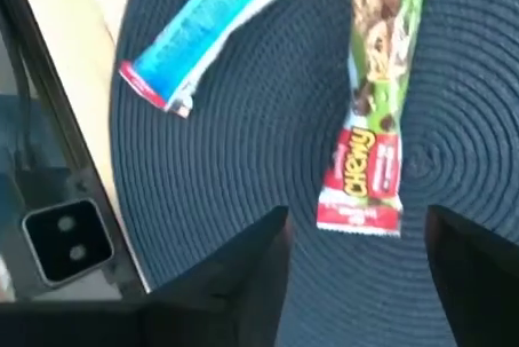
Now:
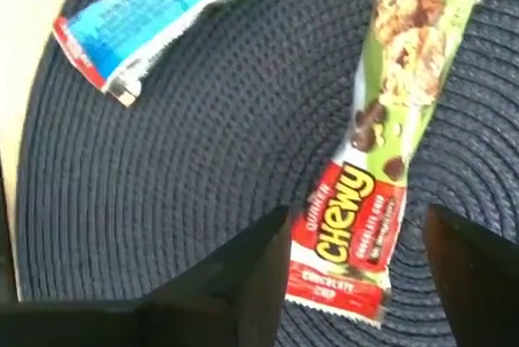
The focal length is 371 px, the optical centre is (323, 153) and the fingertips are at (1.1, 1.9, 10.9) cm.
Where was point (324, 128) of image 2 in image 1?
[333, 104]
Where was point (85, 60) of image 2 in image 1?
[149, 90]
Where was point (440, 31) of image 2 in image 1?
[402, 19]
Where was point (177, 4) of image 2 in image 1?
[209, 36]
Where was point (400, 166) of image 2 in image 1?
[391, 121]
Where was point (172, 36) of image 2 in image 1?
[209, 60]
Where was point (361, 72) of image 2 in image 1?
[351, 59]
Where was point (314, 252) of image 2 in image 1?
[344, 192]
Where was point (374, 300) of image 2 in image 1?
[392, 219]
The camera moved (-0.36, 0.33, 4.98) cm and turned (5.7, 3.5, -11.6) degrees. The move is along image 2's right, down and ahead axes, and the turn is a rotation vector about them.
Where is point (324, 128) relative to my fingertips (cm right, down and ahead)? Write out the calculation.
In image 1: (333, 104)
Lens distortion: small, but the parallax is too slight for a reliable depth
Depth ≈ 14.3 cm
Right of the camera = (x − centre x) × depth ÷ focal length = (324 − 323) × 14.3 ÷ 371 = 0.0 cm
Down from the camera = (y − centre y) × depth ÷ focal length = (128 − 153) × 14.3 ÷ 371 = -1.0 cm
From the fingertips = (right, down, depth) − fingertips = (0.0, -1.0, 14.3) − (1.1, 1.9, 10.9) = (-1.1, -2.9, 3.4) cm
Between the fingers? no
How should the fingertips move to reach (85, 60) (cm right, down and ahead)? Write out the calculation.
In image 1: (149, 90)
Lens distortion: small
With the camera's turn undone = (149, 90) rotated by (-5.7, -3.5, 11.6) degrees = (137, 90)
Disparity in x = 137 − 85 = 52 px
Pixels from centre = 137 − 323 = -186 px
Depth = (focal length × move right − pixels from centre × move ahead) ÷ disparity = (371 × (-0.36) − (-186) × 4.98) ÷ 52 = (-133.56 − (-926.28)) ÷ 52 = 792.72 ÷ 52 = 15.2 cm
Right of the camera ≈ -9.9 cm
Down from the camera ≈ -3.9 cm
From the fingertips = (right, down, depth) − fingertips = (-9.9, -3.9, 15.2) − (1.1, 1.9, 10.9) = (-11.0, -5.8, 4.3) cm
Between the fingers? no
